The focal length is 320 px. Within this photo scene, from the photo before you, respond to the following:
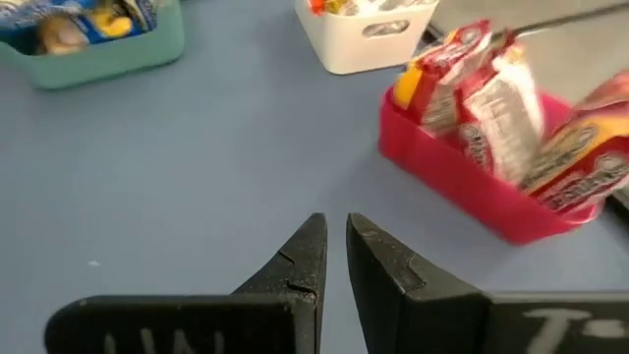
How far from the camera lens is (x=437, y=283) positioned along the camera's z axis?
63mm

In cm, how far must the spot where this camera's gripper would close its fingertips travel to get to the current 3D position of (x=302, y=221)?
19.1

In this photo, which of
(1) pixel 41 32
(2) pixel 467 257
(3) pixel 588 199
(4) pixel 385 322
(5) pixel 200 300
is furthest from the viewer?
(1) pixel 41 32

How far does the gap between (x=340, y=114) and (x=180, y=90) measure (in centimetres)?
19.5

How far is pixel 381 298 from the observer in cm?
7.6

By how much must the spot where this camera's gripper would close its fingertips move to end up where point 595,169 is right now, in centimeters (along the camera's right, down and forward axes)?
(17.4, -2.2, 9.7)

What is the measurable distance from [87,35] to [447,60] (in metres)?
0.367

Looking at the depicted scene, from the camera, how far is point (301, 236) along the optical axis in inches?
3.45

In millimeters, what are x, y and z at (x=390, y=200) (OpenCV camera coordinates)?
(77, 24, 314)

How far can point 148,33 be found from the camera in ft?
1.186

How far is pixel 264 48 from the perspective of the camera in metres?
0.440

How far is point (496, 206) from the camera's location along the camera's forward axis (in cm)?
27.2

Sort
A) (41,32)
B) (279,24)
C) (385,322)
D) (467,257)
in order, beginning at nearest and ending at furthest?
(385,322), (467,257), (41,32), (279,24)

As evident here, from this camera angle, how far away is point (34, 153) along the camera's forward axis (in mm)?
327

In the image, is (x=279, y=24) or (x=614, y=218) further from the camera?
(x=279, y=24)

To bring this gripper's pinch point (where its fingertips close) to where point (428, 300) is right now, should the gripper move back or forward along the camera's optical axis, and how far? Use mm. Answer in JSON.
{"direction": "back", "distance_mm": 54}

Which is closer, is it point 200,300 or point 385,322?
point 200,300

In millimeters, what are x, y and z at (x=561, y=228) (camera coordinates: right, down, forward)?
(187, 40, 238)

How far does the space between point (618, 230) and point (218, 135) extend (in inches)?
15.92

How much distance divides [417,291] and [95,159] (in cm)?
35.8

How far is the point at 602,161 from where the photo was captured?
20.1 cm

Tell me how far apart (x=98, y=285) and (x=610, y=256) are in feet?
1.452

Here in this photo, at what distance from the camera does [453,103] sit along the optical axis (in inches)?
10.41

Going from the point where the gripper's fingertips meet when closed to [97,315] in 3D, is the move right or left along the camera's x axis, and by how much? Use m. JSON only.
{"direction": "left", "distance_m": 0.034}

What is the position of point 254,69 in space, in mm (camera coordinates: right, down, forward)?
(-73, -137, 414)

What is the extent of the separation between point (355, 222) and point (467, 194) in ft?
0.740
